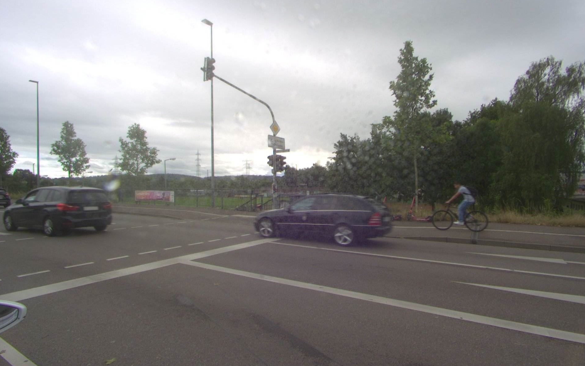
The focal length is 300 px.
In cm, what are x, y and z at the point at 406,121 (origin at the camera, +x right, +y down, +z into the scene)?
(571, -293, 1511)

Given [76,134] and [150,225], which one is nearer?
[150,225]

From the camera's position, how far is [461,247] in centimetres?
837

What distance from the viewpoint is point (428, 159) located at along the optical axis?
117 feet

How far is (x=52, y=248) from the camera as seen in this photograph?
25.6 feet

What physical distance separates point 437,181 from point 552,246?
30018mm

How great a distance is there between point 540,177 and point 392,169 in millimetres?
15186

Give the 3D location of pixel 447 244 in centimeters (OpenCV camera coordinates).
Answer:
(455, 174, 883)

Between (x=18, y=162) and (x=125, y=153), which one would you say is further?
(x=18, y=162)

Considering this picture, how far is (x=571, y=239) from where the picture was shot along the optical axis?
863cm

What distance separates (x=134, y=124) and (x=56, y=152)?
11.3 meters

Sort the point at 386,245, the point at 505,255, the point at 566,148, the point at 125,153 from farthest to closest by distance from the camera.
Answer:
the point at 566,148, the point at 125,153, the point at 386,245, the point at 505,255

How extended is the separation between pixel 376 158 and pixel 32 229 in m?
42.0

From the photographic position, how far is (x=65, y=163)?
31.7 metres

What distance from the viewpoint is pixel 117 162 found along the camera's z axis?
2701 centimetres

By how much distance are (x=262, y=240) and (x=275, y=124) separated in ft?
27.7

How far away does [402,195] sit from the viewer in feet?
131

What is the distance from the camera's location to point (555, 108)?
28.9 metres

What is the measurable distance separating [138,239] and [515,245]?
1084 cm

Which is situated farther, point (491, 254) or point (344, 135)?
point (344, 135)

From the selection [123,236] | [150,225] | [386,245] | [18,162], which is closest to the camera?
[386,245]

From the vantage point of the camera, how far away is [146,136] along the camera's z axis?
27.4 meters

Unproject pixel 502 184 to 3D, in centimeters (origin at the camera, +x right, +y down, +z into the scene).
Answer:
(2329, 14, 3341)
